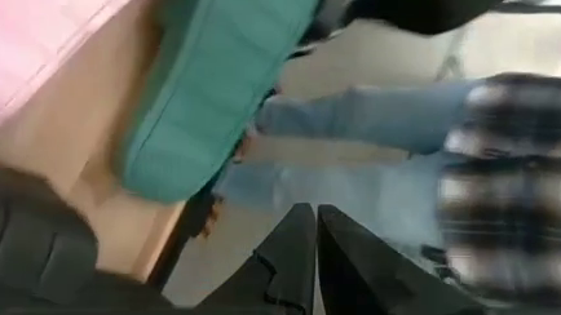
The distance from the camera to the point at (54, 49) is 23.7 cm.
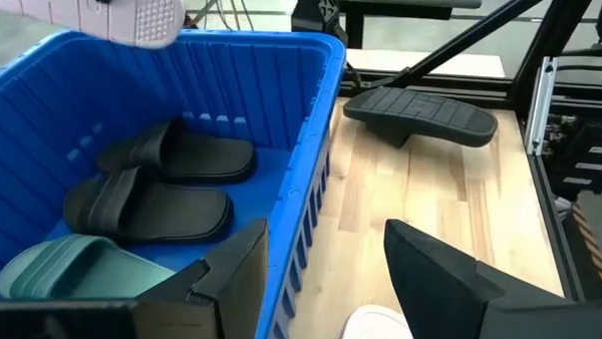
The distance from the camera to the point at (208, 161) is 52.3 cm.
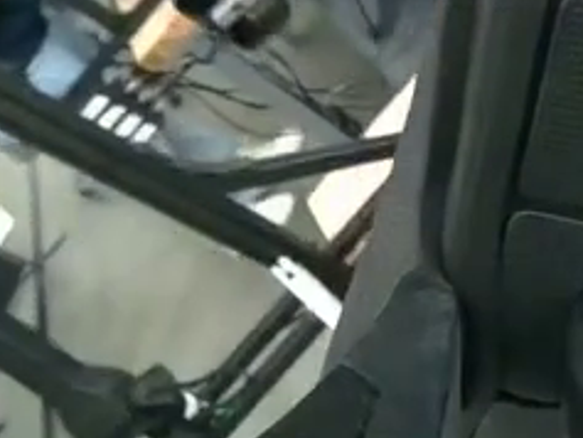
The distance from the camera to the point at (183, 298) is 287.9 cm.
